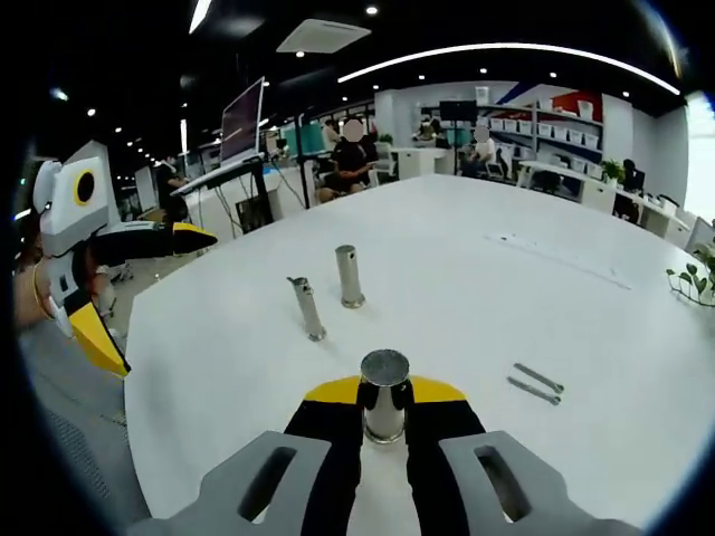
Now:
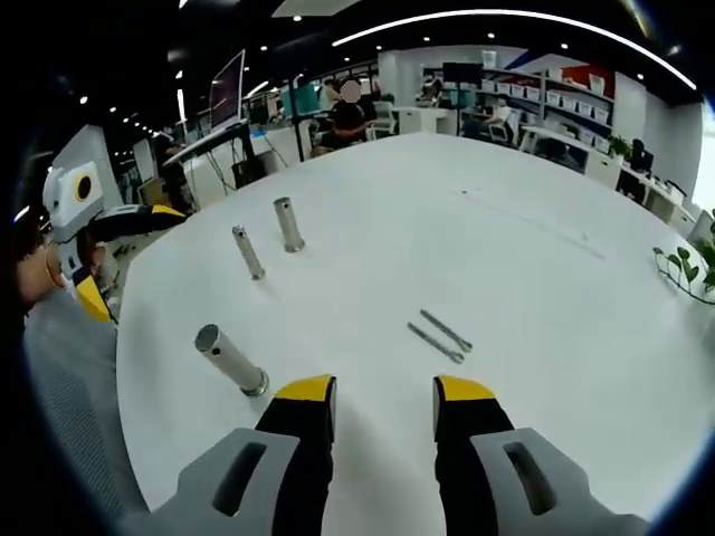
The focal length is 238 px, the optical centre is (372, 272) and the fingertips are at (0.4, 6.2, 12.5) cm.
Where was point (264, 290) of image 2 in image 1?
[329, 355]
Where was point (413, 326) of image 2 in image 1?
[513, 379]
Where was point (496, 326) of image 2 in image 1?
[576, 366]
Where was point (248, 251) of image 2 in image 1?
[309, 308]
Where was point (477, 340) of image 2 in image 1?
[565, 381]
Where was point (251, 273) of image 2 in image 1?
[308, 332]
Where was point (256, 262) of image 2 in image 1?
[316, 321]
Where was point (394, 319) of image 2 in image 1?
[490, 374]
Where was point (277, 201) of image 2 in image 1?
[339, 249]
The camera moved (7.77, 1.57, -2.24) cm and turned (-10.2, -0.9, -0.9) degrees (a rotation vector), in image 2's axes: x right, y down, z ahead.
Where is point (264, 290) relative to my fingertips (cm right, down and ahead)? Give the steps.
Match in image 1: (329, 355)
Lens distortion: too large to triangulate
Estimated depth: about 22.7 cm
Right of the camera: about -11.2 cm
Down from the camera: about 1.9 cm
From the fingertips = (right, down, depth) - fingertips = (-11.2, 1.9, 22.7) - (0.4, 6.2, 12.5) = (-11.6, -4.3, 10.2) cm
Between the fingers? no
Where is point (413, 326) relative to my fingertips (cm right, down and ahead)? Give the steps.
Match in image 1: (513, 379)
Lens distortion: too large to triangulate
Estimated depth: about 18.1 cm
Right of the camera = (x - centre x) * depth / focal length = (413 - 372) * 18.1 / 238 = 3.1 cm
Down from the camera = (y - centre y) * depth / focal length = (326 - 272) * 18.1 / 238 = 4.1 cm
From the fingertips = (right, down, depth) - fingertips = (3.1, 4.1, 18.1) - (0.4, 6.2, 12.5) = (2.7, -2.1, 5.6) cm
Between the fingers? no
